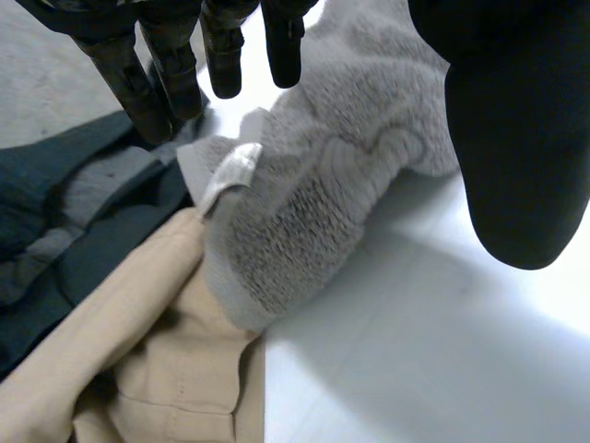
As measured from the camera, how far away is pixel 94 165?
307 millimetres

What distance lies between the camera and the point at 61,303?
0.763 feet

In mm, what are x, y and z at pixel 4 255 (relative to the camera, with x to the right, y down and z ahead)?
(-228, 24, 280)

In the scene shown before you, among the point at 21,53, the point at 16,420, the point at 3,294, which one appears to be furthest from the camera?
the point at 21,53

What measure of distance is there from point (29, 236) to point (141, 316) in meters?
0.166

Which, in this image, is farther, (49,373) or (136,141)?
(136,141)

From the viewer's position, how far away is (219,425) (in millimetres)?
161

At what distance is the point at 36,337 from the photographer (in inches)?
8.42

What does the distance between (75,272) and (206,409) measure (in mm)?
160

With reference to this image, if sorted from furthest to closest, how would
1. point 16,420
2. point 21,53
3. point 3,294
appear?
point 21,53 → point 3,294 → point 16,420

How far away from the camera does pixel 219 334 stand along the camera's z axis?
0.188m

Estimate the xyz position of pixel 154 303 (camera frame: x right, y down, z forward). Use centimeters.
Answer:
(-7.8, 4.4, 20.0)

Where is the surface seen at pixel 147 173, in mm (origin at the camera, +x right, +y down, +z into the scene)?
(-130, -45, 318)

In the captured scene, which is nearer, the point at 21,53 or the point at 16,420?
the point at 16,420

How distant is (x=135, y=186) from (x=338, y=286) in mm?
215

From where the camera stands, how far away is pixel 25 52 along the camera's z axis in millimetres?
481

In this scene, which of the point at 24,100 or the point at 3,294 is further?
the point at 24,100

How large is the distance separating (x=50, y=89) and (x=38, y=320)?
0.424m

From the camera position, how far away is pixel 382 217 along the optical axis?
0.185 m

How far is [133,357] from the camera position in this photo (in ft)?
0.646

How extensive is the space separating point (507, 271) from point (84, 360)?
0.674ft

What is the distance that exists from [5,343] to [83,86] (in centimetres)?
43.9

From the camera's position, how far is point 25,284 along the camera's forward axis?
26.9cm
